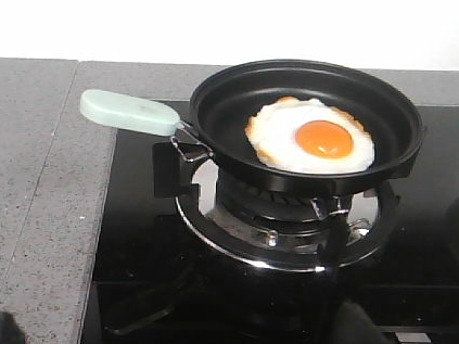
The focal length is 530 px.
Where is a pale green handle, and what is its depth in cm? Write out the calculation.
Position in the image: (111, 109)
Edge pixels: (80, 103), (180, 122)
Size in pixels = sqrt((180 - 80)^2 + (122 - 103)^2) = 102 px
Physical size ≈ 6.4 cm
Distance from the camera = focal length * physical size / size in pixels = 530 * 6.4 / 102 = 33.3 cm
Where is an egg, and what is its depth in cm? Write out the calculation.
Position in the image: (309, 136)
Edge pixels: (246, 135), (369, 135)
Size in pixels = 369 - 246 = 123 px
Physical size ≈ 9.0 cm
Distance from the camera = focal length * physical size / size in pixels = 530 * 9.0 / 123 = 38.8 cm
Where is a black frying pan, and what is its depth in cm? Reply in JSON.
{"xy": [231, 94], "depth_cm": 43.6}
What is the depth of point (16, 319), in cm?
34.9
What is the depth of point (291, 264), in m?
0.376
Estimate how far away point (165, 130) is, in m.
0.343
